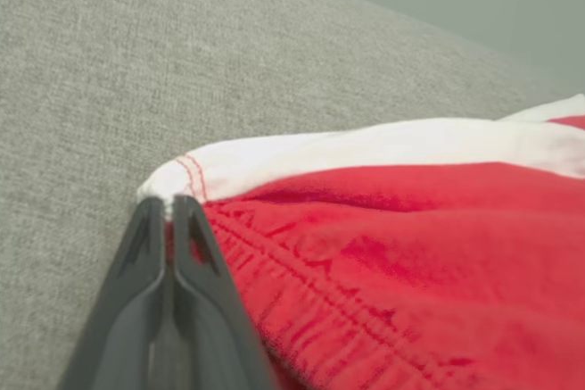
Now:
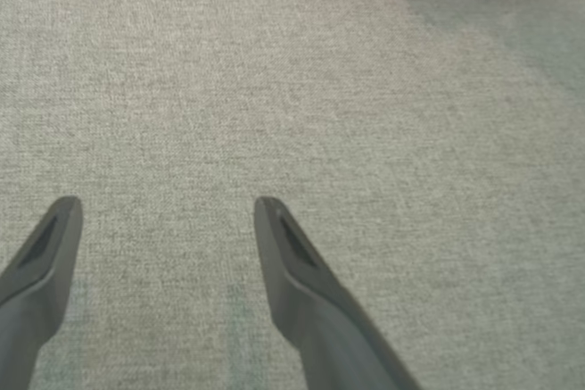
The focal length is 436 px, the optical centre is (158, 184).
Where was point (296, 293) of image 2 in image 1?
on the gripper
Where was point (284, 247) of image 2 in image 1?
on the gripper
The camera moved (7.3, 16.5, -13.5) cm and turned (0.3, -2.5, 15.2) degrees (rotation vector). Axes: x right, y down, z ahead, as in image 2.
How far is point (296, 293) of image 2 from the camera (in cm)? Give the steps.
Same point in image 1: it moves with the camera, so can't triangulate
Depth by eye ≈ 7.9 cm
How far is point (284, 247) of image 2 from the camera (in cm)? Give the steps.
Same point in image 1: it moves with the camera, so can't triangulate
Depth by eye ≈ 8.7 cm
